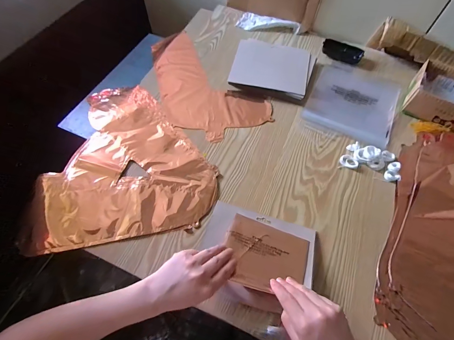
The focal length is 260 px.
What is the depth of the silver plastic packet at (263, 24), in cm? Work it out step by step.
Endpoints: (238, 19), (299, 31)
True size ≈ 18.3 cm
Size in pixels = sqrt((299 - 238)^2 + (31 - 19)^2) = 62 px
Distance from the camera = focal length * true size / size in pixels = 260 * 18.3 / 62 = 76.7 cm
